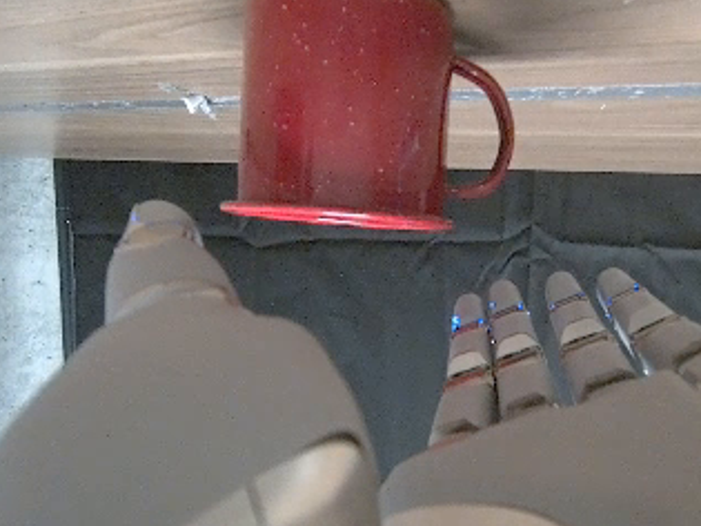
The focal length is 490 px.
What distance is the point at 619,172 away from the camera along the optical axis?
0.473m

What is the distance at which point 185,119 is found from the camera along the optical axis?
1.505ft

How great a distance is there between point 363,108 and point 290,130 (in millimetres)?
25

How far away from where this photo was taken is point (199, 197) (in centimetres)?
78.6

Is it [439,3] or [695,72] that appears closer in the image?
[439,3]

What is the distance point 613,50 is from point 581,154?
0.234 meters

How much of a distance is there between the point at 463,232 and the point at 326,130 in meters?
0.423

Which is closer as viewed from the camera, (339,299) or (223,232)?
(339,299)

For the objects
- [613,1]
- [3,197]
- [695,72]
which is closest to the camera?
[613,1]

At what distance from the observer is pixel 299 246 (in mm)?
693

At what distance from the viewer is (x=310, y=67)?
168mm

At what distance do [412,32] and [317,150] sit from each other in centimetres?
5.0

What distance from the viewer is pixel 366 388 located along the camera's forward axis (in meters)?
0.644

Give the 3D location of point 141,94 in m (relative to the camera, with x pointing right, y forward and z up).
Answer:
(-0.141, 0.398, 0.108)

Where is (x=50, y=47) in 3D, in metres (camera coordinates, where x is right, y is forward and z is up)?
(-0.154, 0.313, 0.105)

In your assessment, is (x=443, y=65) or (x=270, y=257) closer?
(x=443, y=65)

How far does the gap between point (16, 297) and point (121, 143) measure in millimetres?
442

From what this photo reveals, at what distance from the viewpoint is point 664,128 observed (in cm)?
30.1

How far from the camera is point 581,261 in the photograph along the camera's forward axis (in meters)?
0.494

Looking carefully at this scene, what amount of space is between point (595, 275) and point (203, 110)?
0.391 metres

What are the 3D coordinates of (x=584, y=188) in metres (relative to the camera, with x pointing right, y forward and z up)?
(0.250, 0.492, 0.074)

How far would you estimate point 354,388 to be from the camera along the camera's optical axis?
65.3 centimetres

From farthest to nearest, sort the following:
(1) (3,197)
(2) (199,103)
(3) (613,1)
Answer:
(1) (3,197) > (2) (199,103) > (3) (613,1)
